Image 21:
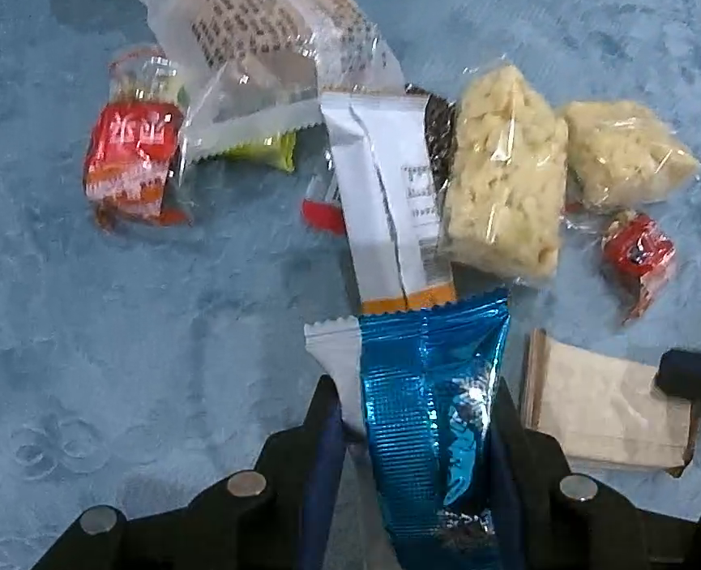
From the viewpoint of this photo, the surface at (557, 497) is 7.1 cm away.
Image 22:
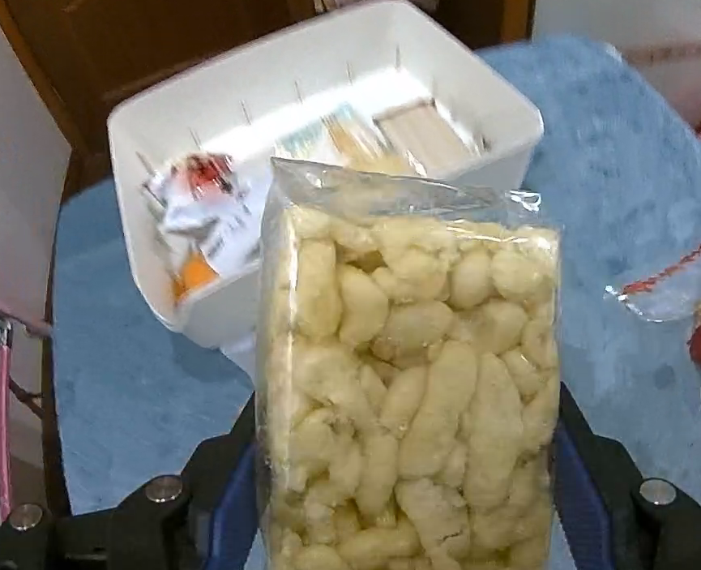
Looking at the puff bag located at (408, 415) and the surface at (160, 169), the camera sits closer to the puff bag located at (408, 415).
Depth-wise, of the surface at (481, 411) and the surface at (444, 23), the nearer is the surface at (481, 411).
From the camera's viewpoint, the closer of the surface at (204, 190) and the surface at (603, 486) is the surface at (603, 486).
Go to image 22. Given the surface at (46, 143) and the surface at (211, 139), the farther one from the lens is the surface at (46, 143).
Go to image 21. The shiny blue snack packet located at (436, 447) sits 9.6 cm from the camera.
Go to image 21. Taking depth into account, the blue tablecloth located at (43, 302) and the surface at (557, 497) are 20.7 cm apart.
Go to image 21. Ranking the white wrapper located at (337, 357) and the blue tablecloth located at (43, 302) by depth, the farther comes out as the blue tablecloth.
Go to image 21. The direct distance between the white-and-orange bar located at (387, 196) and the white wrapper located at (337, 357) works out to 9.6 cm.
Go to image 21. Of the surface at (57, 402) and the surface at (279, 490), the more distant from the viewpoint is the surface at (57, 402).
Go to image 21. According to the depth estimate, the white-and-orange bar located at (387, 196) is 18.9 cm from the camera.
